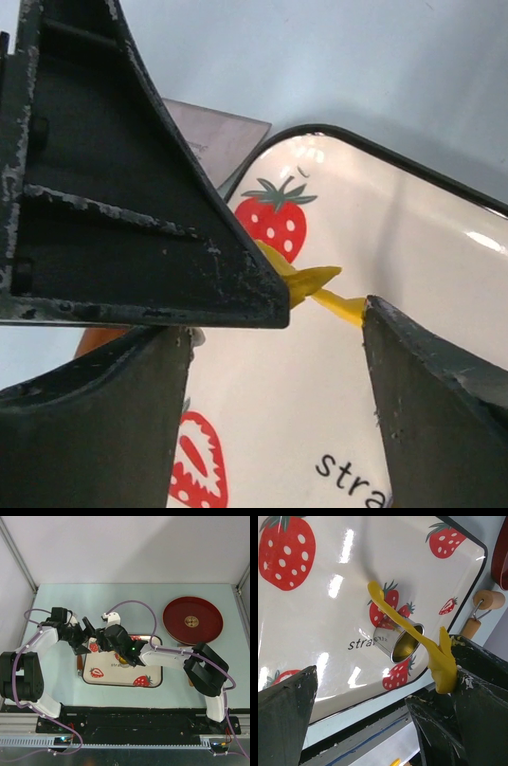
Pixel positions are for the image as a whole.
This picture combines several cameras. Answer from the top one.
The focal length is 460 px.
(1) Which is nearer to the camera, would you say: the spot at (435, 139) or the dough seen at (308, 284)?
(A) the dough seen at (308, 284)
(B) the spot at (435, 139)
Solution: A
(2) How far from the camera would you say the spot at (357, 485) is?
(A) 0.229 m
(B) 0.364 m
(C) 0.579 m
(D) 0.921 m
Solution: A
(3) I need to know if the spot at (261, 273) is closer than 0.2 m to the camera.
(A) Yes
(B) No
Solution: A
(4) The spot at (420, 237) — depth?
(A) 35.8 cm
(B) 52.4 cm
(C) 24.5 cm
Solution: C
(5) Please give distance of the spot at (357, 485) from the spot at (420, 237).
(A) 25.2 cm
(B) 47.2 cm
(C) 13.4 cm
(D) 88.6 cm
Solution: C
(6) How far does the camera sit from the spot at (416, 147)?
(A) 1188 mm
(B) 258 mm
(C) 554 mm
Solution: B
